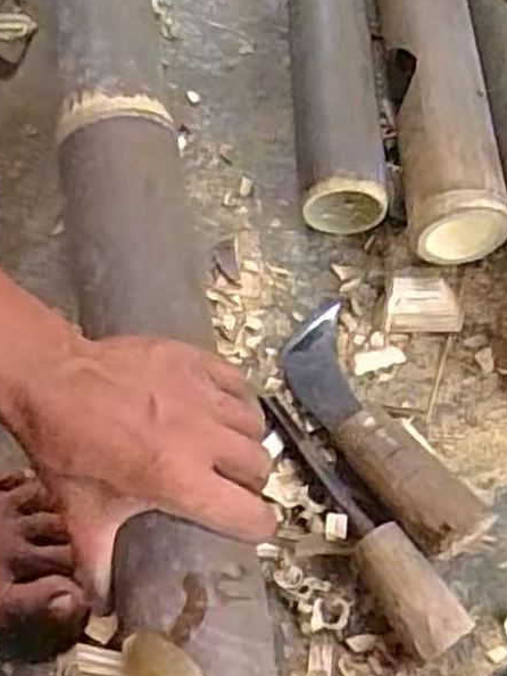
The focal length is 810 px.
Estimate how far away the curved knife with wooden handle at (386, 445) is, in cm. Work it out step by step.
Edges: (302, 325), (462, 550)
Actual size ≈ 18.7 cm
Apparent size = √((462 - 302)² + (550 - 325)²) = 276 px
Depth = focal length · actual size / apparent size = 810 · 18.7 / 276 = 54.9 cm
